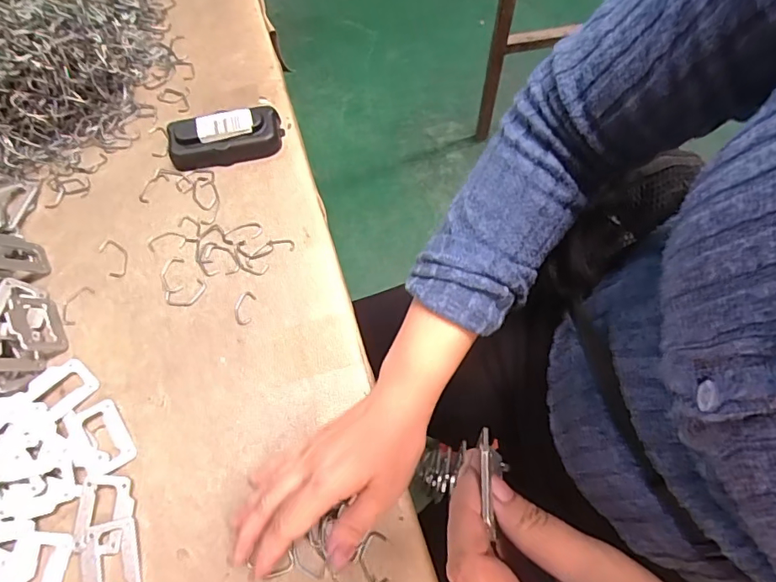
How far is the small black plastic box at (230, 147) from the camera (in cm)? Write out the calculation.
Edge pixels: (168, 150), (281, 126)
Real size ≈ 11.0 cm
Size in pixels = √((281 - 168)² + (150 - 126)²) = 116 px
Focal length ≈ 490 px
Depth = focal length × real size / size in pixels = 490 × 11.0 / 116 = 46.5 cm
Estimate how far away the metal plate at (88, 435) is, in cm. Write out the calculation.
Edge pixels: (80, 411), (110, 473)
Real size ≈ 5.2 cm
Size in pixels = √((110 - 80)² + (473 - 411)²) = 69 px
Depth = focal length × real size / size in pixels = 490 × 5.2 / 69 = 36.9 cm
